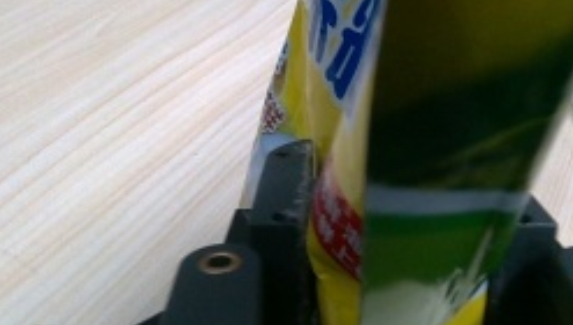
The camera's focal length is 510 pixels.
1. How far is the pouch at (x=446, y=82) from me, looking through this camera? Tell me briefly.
Maybe 4.5 cm.
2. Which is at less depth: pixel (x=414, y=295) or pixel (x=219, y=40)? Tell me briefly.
Pixel (x=414, y=295) is nearer the lens.
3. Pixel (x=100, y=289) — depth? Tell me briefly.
Approximately 19.0 cm.
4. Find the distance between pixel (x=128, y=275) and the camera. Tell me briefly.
About 19.4 cm from the camera.
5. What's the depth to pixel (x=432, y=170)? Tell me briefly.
The depth is 5.2 cm.
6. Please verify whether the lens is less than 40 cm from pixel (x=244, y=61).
yes
